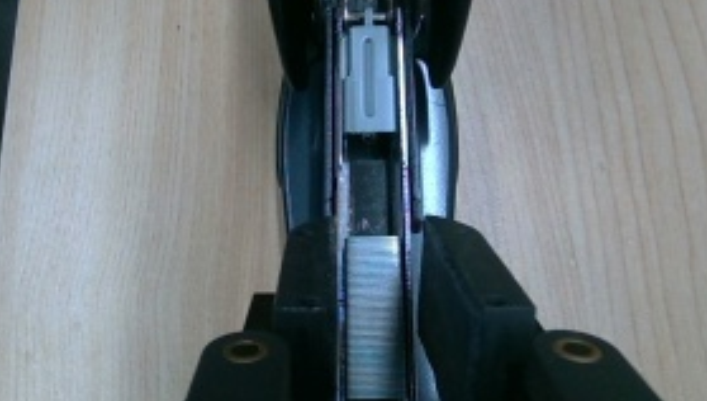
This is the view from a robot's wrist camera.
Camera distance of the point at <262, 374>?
I'd say 0.064 m.
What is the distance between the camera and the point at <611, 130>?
The point at <611, 130> sits about 0.176 m away.
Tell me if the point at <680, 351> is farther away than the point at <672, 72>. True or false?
False
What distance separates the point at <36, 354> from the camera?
The depth is 0.156 m.
